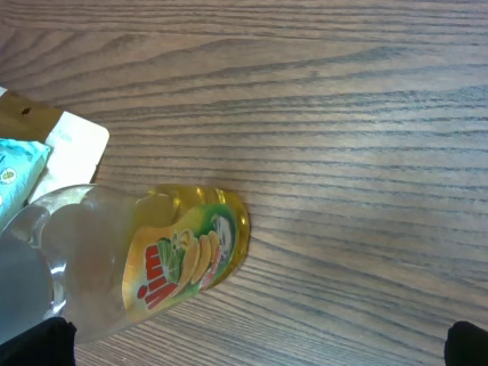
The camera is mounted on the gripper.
Query: Excluding the object nearer the right edge of the view, which one remains, the small teal packet at x=0, y=163 or the bottle at x=104, y=254?
Result: the small teal packet
Query: Would moving the gripper leftward in the image take it from the small teal packet at x=0, y=163 toward the bottle at x=104, y=254?
Result: no
Query: In top-left-origin pixel coordinates, is the y of the small teal packet at x=0, y=163 minus the y of the bottle at x=104, y=254 negative or positive?
Result: negative
Query: If the gripper ignored the item closer to the image's top edge, which of the small teal packet at x=0, y=163 or the bottle at x=104, y=254 would it pick?
Result: the bottle
